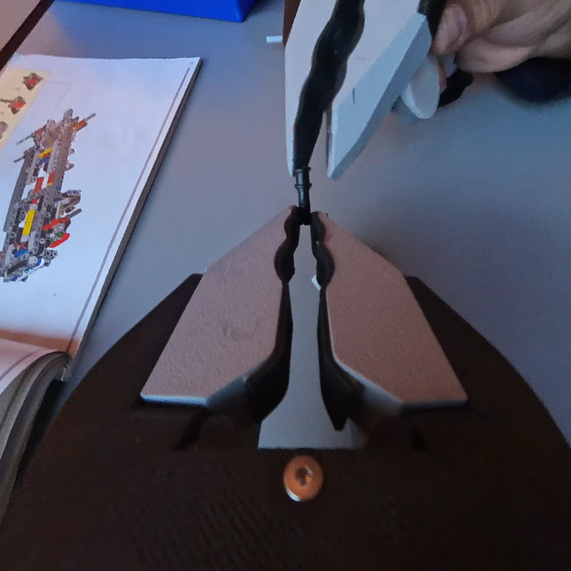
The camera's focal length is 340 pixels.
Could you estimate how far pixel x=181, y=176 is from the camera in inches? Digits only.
9.7

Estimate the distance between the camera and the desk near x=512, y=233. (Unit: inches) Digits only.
7.4

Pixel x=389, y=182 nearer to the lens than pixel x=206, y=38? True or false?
True.

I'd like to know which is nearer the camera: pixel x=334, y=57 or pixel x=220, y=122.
pixel x=334, y=57

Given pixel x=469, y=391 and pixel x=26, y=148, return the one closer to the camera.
pixel x=469, y=391

